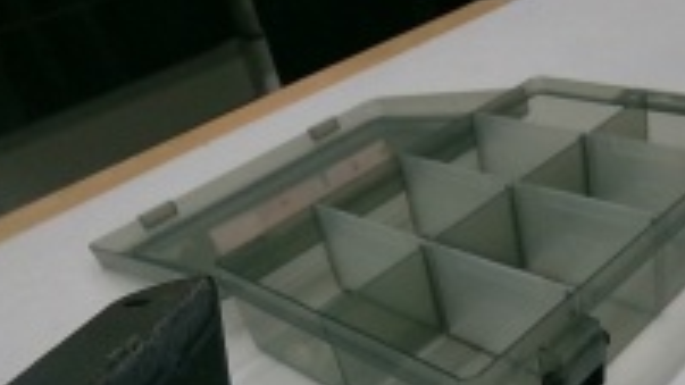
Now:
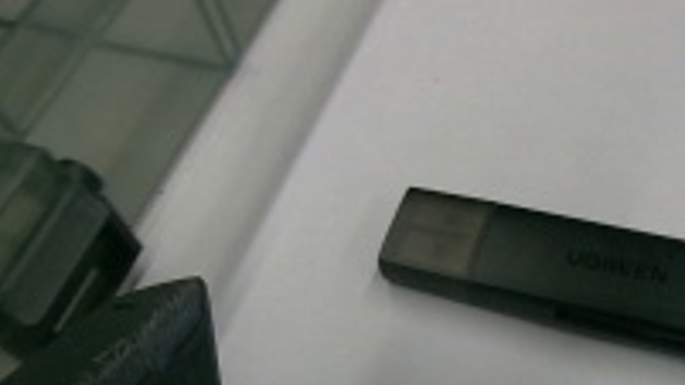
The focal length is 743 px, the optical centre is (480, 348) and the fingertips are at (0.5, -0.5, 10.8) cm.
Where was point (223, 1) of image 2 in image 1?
[664, 279]
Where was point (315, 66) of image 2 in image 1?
out of view
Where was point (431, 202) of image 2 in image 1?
out of view
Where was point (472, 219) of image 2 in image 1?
out of view
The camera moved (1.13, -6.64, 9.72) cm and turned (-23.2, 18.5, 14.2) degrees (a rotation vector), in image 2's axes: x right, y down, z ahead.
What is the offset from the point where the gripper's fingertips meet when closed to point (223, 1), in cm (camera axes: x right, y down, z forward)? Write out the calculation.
Match in image 1: (664, 279)
Lens distortion: small
Without the rotation = (664, 279) rotated by (23.2, -18.5, -14.2) degrees = (362, -68)
Parallax in x = 362 − 223 = 139 px
Pixels from centre = 362 − 480 = -118 px
Depth = (focal length × move right − pixels from centre × move ahead) / parallax = (743 × 1.13 − (-118) × 9.72) / 139 = (839.59 − (-1146.96)) / 139 = 1986.55 / 139 = 14.3 cm
Right of the camera = (x − centre x) × depth / focal length = (223 − 480) × 14.3 / 743 = -4.9 cm
Down from the camera = (y − centre y) × depth / focal length = (1 − 348) × 14.3 / 743 = -6.7 cm
From the fingertips = (right, down, depth) − fingertips = (-4.9, -6.7, 14.3) − (0.5, -0.5, 10.8) = (-5.4, -6.2, 3.5) cm
Would closing now pinch that exact spot? no
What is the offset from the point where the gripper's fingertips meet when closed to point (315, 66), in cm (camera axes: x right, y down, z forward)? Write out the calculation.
Match in image 1: out of view, so can't triangulate
Estimated depth ≈ 15.0 cm
Right of the camera = (x − centre x) × depth / focal length = (315 − 480) × 15.0 / 743 = -3.3 cm
Down from the camera = (y − centre y) × depth / focal length = (66 − 348) × 15.0 / 743 = -5.7 cm
From the fingertips = (right, down, depth) − fingertips = (-3.3, -5.7, 15.0) − (0.5, -0.5, 10.8) = (-3.8, -5.2, 4.2) cm
Would closing now pinch that exact spot? no
